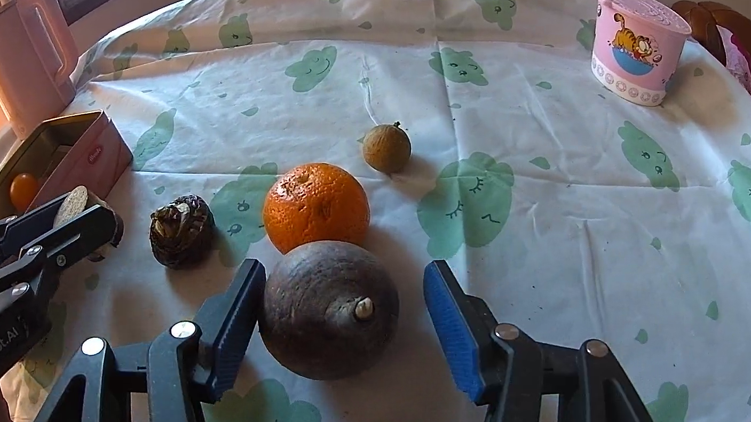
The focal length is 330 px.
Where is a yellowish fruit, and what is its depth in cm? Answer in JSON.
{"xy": [385, 143], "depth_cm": 16.6}
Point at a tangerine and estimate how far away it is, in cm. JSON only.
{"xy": [316, 201], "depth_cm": 12.7}
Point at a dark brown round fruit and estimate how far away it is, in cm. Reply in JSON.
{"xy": [328, 319], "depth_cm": 8.6}
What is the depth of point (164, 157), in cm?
22.0
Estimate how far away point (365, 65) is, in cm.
26.0
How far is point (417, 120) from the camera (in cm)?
20.2
